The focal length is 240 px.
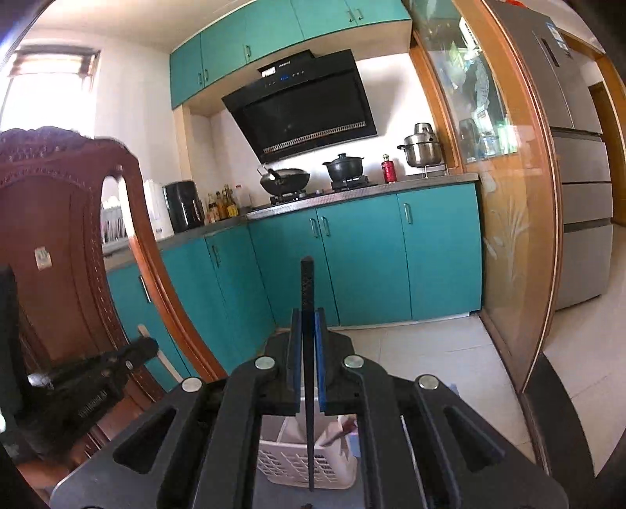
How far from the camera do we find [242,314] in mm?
1197

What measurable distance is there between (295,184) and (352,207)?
0.426 m

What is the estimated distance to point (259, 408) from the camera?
0.208 feet

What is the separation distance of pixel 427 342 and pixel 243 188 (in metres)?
1.668

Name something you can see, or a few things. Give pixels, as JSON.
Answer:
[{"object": "black chopstick", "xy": [308, 352]}]

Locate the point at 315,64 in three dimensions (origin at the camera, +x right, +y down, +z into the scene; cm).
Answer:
(3.0, -111.1, 108.1)

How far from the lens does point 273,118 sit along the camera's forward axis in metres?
1.407

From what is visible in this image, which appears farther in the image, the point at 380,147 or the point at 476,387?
the point at 380,147

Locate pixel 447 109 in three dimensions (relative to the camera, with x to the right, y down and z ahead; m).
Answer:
(0.832, -0.879, 1.083)

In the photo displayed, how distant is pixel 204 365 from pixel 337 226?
0.970m

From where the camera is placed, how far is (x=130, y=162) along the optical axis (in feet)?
0.988

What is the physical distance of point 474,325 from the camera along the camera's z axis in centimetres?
103.8

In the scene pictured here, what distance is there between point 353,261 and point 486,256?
0.721 m

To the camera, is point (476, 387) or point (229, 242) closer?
point (476, 387)

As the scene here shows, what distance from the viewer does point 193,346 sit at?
1.112 ft

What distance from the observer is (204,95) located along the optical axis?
1.354m

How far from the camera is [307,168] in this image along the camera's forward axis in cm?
162.5
